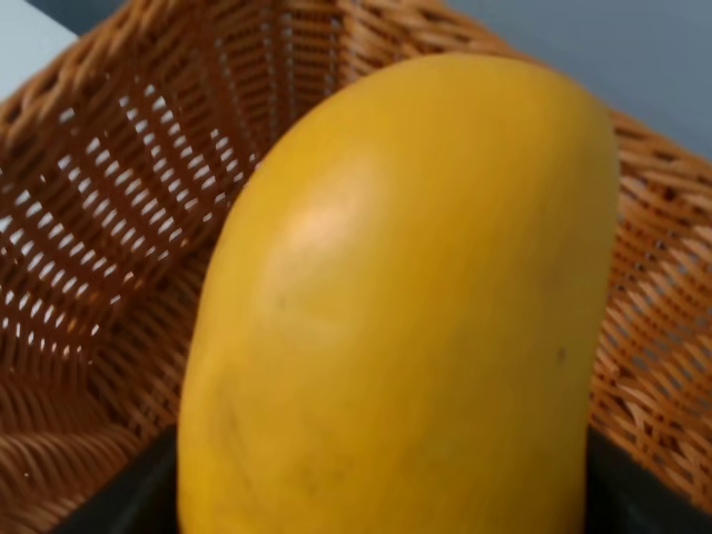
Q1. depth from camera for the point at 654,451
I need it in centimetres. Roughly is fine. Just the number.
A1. 26

